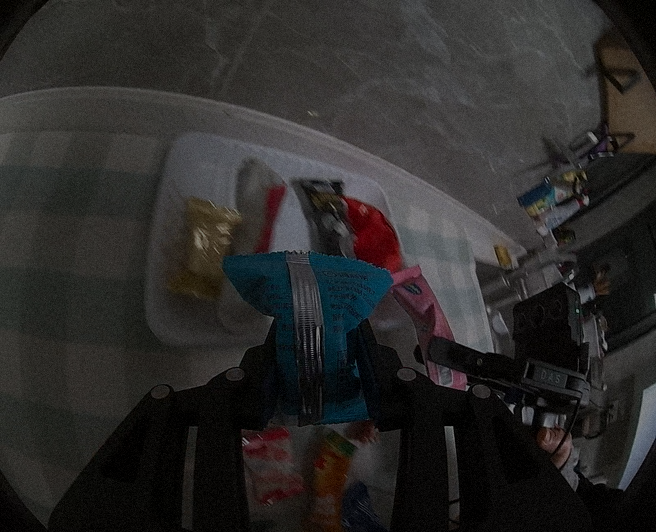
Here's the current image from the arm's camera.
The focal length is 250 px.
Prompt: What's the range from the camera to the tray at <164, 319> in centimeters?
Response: 14.4

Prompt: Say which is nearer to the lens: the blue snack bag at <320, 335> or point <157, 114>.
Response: blue snack bag at <320, 335>

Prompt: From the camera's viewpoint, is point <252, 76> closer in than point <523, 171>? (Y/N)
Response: Y

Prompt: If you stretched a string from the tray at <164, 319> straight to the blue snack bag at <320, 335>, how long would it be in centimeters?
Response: 12.1

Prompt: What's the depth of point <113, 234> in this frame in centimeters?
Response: 16.1

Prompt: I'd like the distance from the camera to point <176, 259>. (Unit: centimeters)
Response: 17.8

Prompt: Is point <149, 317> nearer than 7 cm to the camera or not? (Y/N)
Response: N

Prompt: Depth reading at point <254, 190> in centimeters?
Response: 22.9

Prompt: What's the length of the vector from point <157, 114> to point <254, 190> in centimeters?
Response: 13.4

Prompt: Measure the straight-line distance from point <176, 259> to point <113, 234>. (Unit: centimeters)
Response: 6.5

